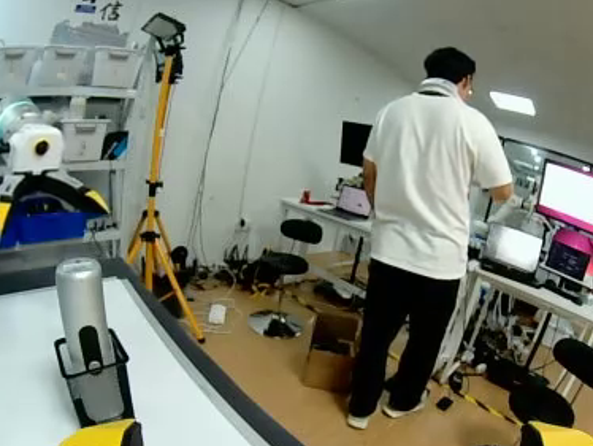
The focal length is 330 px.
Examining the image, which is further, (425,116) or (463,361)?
(463,361)

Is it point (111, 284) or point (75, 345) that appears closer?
point (75, 345)

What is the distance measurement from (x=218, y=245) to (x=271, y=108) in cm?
138.4

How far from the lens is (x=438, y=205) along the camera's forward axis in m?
1.053

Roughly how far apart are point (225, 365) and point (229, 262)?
147.0cm

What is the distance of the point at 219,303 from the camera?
2390mm

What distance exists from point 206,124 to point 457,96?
2.154m

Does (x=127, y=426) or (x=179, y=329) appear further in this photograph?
(x=179, y=329)

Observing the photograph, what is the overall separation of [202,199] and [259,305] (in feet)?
3.484

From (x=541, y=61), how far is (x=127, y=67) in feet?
11.632

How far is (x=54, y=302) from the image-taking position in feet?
1.762

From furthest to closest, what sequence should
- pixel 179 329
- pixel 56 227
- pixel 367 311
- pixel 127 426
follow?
pixel 56 227
pixel 367 311
pixel 179 329
pixel 127 426

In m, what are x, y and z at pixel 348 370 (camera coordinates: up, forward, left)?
(-0.725, 1.524, -0.249)

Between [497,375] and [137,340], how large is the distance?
2184mm

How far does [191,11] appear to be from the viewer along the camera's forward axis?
2.317 m

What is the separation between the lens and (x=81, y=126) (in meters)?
1.522

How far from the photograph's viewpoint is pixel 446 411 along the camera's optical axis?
1430mm

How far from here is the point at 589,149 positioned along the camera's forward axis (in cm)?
379.1

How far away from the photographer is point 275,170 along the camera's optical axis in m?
3.311

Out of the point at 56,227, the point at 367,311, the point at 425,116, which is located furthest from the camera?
the point at 56,227

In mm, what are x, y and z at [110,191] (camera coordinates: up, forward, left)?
(279, 2141, 1336)

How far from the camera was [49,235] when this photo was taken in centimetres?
150.1

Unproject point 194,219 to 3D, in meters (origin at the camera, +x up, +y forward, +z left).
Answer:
(0.049, 2.829, 0.889)
